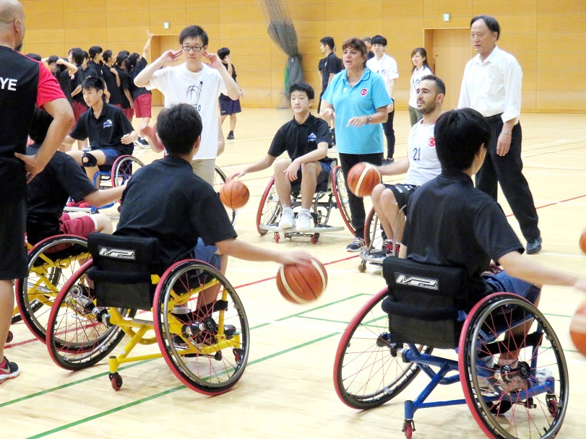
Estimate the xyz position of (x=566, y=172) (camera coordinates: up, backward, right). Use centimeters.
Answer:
(53, -957, 311)

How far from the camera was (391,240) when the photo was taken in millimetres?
4988

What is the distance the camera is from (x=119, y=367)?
3.55 meters

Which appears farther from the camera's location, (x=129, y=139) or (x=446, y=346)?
(x=129, y=139)

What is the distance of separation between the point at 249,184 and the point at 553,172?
3.48 meters

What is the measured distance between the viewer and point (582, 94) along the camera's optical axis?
1785 cm

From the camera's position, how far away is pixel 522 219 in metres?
5.68

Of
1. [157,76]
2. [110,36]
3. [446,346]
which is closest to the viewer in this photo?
[446,346]

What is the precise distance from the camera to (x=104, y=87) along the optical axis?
7575 millimetres

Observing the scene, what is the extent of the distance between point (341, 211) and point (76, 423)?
11.3 ft

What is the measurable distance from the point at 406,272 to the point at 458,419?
2.05 feet

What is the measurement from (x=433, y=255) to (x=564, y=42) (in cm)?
1637

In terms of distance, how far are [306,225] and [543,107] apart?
13.7 meters

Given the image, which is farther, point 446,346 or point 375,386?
point 375,386

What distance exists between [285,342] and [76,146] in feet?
31.5

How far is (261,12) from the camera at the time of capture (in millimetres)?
20685

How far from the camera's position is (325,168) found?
6181mm

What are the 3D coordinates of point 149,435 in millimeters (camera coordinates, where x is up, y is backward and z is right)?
(-718, -2819, -477)

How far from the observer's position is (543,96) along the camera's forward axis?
59.9ft

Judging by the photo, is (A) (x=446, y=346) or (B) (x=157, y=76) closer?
(A) (x=446, y=346)

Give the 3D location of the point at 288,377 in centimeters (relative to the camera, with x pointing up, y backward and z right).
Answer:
(-63, -340, -2)

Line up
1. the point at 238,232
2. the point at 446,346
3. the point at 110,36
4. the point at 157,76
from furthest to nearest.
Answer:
the point at 110,36 → the point at 238,232 → the point at 157,76 → the point at 446,346

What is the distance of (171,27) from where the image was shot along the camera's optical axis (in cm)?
2189
